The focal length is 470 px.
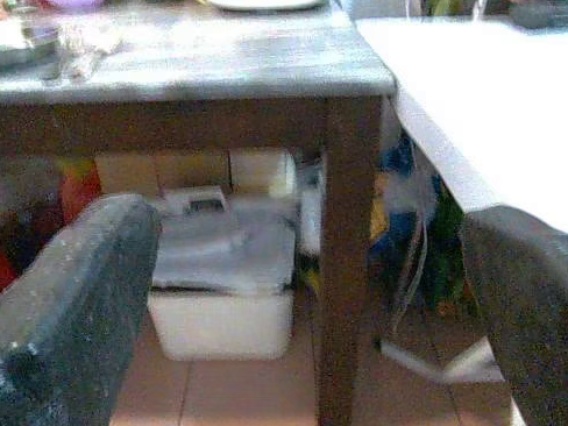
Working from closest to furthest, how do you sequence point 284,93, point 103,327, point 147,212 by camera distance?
point 103,327
point 147,212
point 284,93

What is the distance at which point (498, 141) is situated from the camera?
360 millimetres

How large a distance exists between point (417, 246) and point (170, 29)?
2.194 feet

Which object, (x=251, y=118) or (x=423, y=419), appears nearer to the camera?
(x=251, y=118)

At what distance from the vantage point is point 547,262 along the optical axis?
0.07 m

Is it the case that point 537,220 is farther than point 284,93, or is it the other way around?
point 284,93

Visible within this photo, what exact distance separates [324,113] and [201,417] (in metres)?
0.72

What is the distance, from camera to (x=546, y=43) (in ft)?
2.08

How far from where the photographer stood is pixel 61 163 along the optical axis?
3.763ft

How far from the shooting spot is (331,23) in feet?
2.49

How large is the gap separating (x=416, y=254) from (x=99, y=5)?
2.907ft

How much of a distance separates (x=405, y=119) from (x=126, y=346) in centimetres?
44.0

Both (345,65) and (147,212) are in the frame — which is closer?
(147,212)

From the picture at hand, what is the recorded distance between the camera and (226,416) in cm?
97.5

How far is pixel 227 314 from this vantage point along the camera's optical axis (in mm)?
1019

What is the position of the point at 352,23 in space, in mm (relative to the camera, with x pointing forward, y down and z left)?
(755, -301, -108)

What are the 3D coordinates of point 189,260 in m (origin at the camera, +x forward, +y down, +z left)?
(0.984, 0.098, 0.197)

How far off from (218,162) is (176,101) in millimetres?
583

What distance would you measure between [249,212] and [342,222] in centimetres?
49.6

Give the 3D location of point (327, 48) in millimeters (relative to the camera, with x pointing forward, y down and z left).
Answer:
(621, -216, -57)

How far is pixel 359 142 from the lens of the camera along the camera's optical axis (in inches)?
22.03

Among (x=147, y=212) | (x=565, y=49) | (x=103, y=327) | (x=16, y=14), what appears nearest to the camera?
(x=103, y=327)

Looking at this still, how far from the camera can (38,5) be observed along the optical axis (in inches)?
39.40
